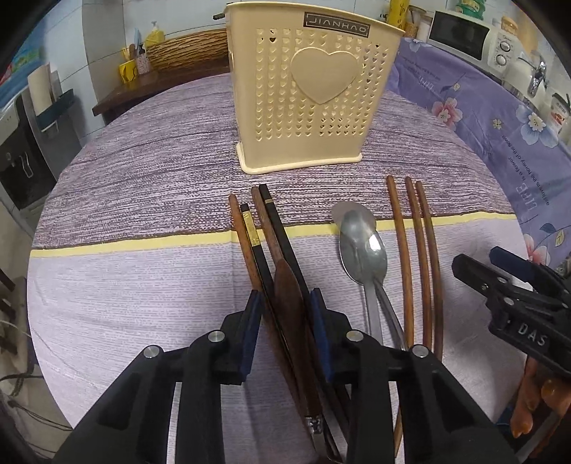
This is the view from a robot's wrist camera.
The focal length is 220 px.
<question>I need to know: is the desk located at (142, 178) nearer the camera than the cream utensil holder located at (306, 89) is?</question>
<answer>No.</answer>
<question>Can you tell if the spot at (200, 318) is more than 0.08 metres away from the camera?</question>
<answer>Yes.</answer>
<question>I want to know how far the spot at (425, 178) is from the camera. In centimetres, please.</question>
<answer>About 22 centimetres.</answer>
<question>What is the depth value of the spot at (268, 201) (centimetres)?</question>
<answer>About 18 centimetres.</answer>
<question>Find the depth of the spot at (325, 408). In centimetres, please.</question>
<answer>About 10 centimetres.</answer>
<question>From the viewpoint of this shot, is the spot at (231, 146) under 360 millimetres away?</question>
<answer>Yes.</answer>
